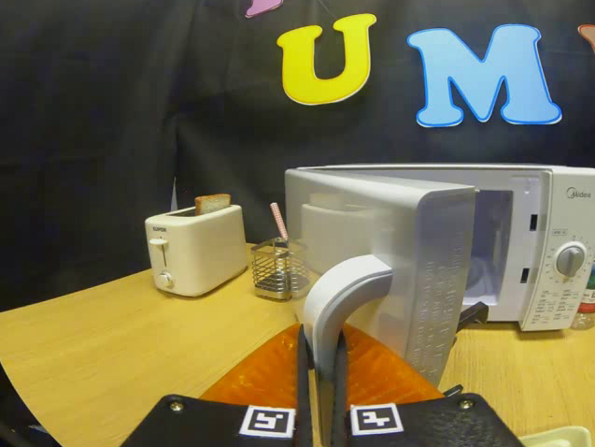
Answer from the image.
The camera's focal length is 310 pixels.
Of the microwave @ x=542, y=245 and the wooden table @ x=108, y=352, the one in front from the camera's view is the microwave.
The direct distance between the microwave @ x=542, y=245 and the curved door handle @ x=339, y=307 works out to 11 inches.
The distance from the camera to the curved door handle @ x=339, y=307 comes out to 5 inches.
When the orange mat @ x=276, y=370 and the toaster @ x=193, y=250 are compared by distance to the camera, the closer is the orange mat.
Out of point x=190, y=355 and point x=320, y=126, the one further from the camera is point x=320, y=126.
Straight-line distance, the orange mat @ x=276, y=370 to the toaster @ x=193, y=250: 17 inches.
